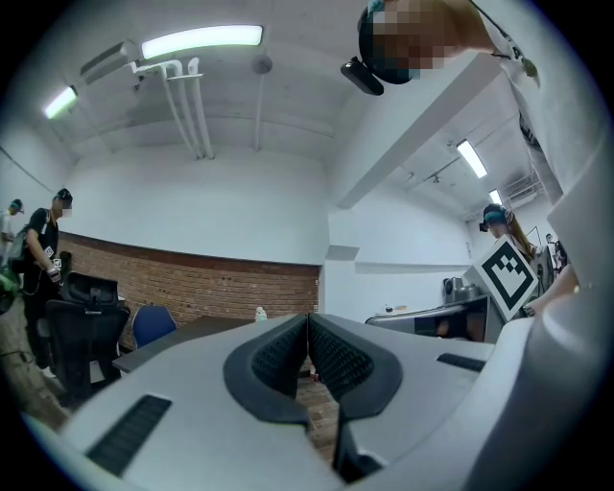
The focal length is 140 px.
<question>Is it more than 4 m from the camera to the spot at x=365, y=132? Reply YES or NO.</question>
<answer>NO.</answer>
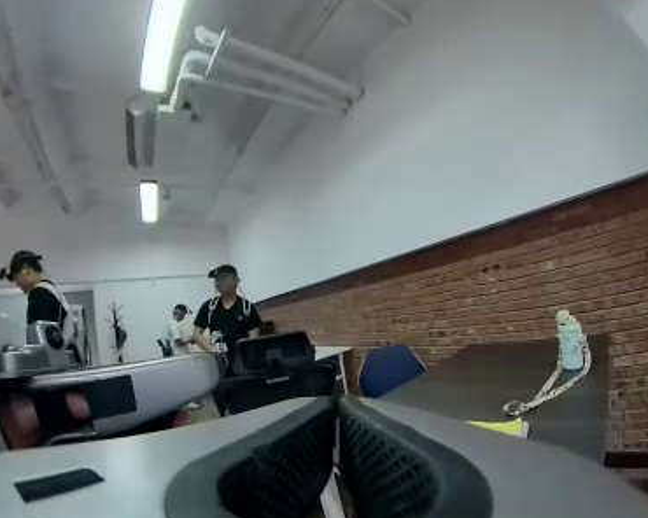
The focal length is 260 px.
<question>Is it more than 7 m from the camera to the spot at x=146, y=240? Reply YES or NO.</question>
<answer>NO.</answer>
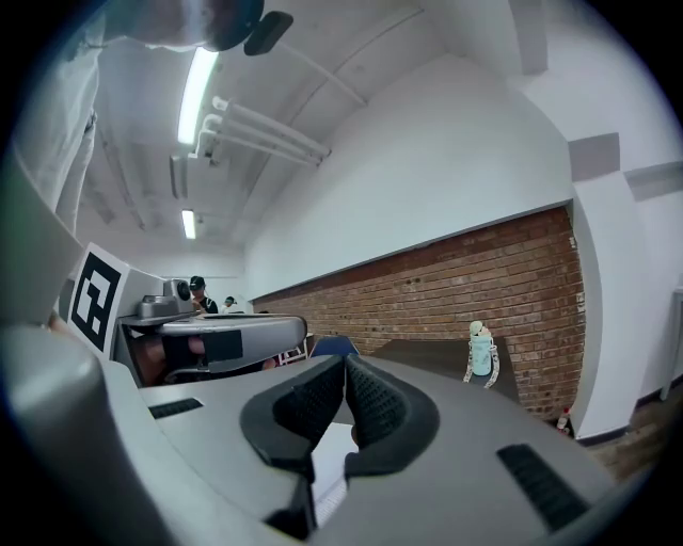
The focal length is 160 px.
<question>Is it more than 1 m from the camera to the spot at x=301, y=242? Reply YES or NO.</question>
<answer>YES.</answer>
